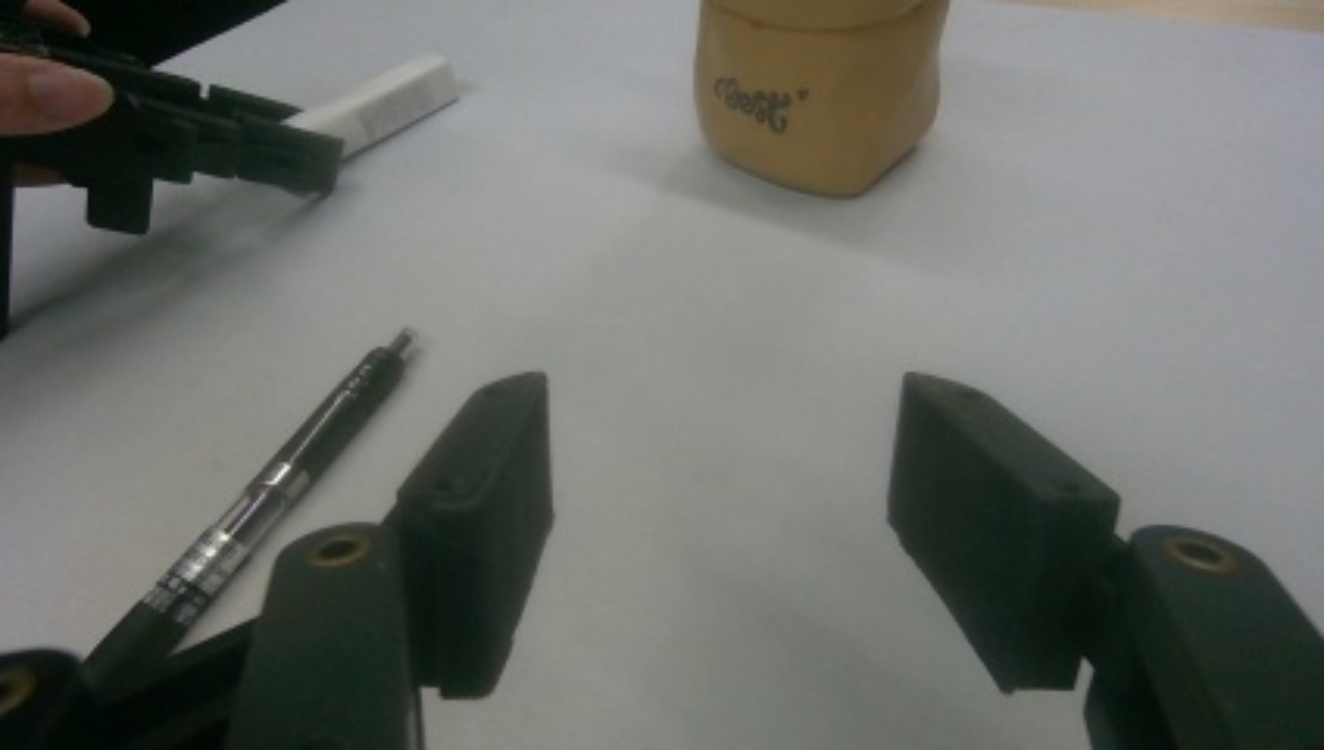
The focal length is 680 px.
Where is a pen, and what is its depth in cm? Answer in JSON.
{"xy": [285, 476], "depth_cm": 17.8}
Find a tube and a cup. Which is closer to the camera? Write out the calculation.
Tube: pixel (385, 95), depth ~ 30.7 cm
Cup: pixel (819, 95), depth ~ 20.7 cm
Comparison: 20.7 < 30.7
Closer to the camera: cup
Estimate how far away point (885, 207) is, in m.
0.230
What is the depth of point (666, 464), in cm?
17.4
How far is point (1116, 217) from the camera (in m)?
0.211
